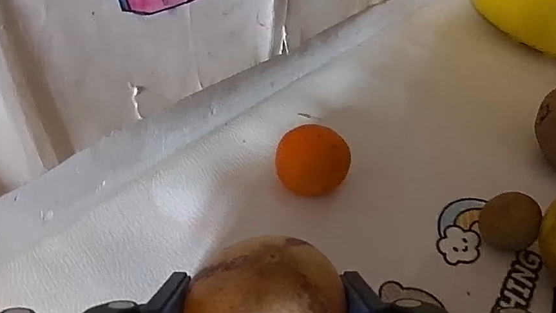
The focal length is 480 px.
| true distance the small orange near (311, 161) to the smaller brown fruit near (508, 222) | 92 mm |
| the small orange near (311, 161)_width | 34 mm |
